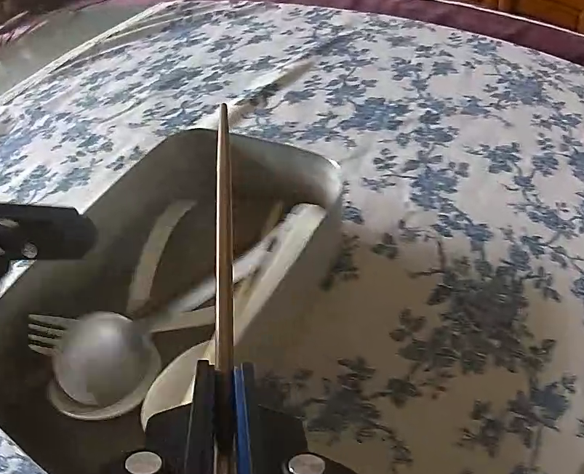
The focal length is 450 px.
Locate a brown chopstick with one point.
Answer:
(223, 227)

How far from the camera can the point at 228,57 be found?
0.495 metres

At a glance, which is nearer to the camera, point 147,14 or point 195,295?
point 195,295

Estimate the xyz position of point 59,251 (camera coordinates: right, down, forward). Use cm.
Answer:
(-9.2, 0.5, 16.1)

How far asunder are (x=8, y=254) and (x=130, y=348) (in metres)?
0.093

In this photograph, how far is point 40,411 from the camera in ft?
0.570

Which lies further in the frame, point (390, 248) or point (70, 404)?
point (390, 248)

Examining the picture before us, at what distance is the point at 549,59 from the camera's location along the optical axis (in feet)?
1.596

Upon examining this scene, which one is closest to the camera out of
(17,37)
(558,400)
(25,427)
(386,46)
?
(25,427)

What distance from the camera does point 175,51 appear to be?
0.531 metres

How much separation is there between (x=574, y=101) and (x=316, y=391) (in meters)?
0.429

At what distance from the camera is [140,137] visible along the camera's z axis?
0.384 metres

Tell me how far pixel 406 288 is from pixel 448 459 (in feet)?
0.332

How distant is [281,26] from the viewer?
56.5cm

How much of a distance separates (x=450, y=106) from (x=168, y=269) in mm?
301

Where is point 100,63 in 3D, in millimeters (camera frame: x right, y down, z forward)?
(-251, -242, 538)

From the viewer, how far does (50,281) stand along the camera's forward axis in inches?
8.44

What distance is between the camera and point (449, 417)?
19.6cm
